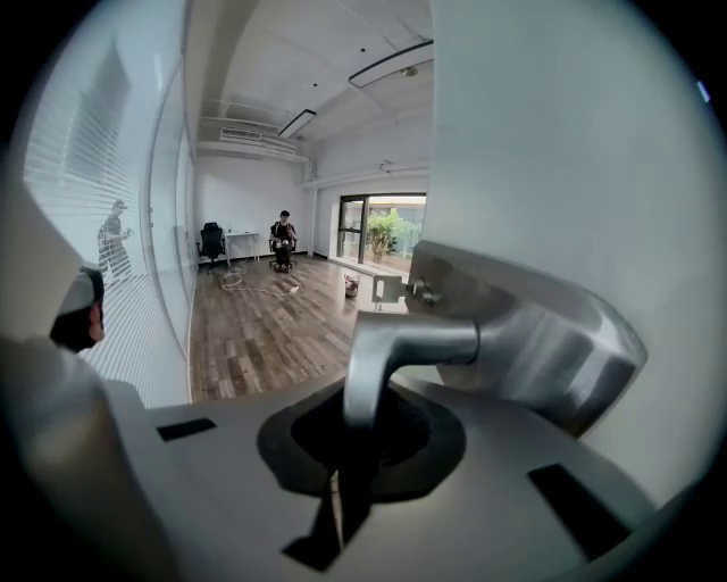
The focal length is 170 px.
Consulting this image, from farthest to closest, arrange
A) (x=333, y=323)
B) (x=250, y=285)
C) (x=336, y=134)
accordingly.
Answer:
1. (x=336, y=134)
2. (x=250, y=285)
3. (x=333, y=323)

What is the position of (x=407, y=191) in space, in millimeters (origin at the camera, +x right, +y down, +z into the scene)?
(767, -1768, 2849)

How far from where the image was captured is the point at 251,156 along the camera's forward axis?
3.125 m

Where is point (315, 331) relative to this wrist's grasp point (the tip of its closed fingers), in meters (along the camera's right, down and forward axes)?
(-0.497, 0.383, 1.558)

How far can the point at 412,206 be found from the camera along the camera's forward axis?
3000 mm

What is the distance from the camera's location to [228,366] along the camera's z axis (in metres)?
1.062

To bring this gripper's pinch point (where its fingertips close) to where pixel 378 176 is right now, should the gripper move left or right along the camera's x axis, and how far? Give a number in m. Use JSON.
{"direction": "right", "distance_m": 0.252}

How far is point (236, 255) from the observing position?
3748 mm

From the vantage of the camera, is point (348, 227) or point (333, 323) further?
point (348, 227)

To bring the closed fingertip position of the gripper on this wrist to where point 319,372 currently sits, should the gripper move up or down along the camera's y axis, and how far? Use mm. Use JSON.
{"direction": "down", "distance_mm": 576}

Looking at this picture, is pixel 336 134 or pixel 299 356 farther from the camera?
pixel 336 134

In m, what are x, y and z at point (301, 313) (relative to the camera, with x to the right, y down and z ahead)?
(-0.759, 0.298, 1.964)

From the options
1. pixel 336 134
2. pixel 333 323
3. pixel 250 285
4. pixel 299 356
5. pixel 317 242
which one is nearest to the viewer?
pixel 299 356

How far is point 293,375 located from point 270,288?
1.857 meters

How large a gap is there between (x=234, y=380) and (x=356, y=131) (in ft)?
14.712

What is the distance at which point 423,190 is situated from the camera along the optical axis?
104.76 inches

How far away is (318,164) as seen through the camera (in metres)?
3.970

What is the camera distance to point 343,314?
80.51 inches

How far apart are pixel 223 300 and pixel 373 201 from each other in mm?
3429

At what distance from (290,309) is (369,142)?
11.116ft

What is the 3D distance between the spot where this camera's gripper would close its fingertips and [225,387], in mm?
1392

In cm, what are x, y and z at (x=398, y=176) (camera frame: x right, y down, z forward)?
(62.0, -210.2, 287.6)

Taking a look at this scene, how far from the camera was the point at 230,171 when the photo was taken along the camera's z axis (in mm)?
2984

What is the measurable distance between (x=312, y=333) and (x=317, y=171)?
14.632ft

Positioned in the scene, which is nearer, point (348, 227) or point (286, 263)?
point (286, 263)

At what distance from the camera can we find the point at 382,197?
3.416 meters

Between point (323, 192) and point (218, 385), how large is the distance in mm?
4750
